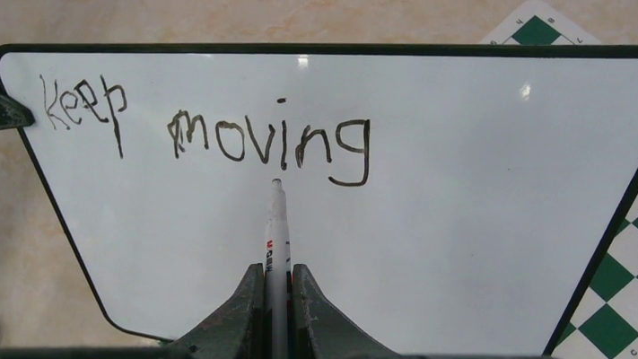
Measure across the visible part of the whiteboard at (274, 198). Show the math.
Real span ≈ 41.9 cm
Edges: (52, 198), (631, 200)
Span in pixels = √((631 - 52)² + (200 - 198)²) = 579 px
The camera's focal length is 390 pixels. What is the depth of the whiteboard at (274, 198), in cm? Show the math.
Depth = focal length × real span / span in pixels = 390 × 41.9 / 579 = 28.2 cm
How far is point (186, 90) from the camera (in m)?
0.25
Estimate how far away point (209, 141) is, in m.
0.26
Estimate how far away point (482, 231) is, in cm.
25.5
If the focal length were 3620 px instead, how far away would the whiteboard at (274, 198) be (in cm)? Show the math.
Depth = focal length × real span / span in pixels = 3620 × 41.9 / 579 = 262.0 cm
